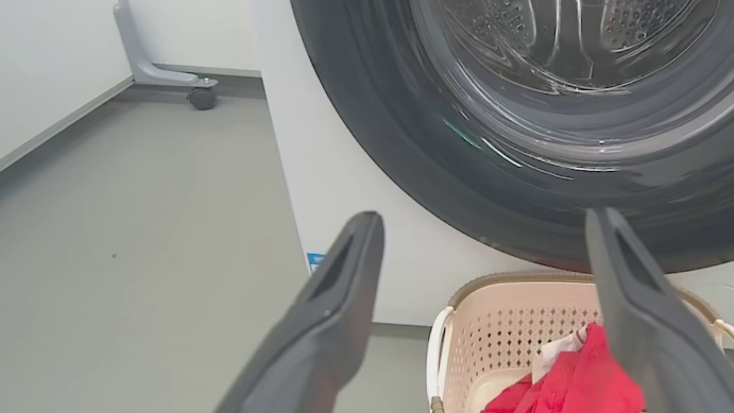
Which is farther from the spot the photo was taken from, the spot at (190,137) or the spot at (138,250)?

spot at (190,137)

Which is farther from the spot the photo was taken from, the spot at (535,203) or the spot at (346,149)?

spot at (346,149)

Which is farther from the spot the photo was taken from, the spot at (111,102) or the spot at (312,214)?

spot at (111,102)

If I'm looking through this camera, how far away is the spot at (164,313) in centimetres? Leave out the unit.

72.2

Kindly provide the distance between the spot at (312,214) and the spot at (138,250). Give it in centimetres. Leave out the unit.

37.3

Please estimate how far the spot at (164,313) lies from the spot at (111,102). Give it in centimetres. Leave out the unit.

67.7

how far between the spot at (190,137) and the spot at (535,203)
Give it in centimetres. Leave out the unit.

81.0

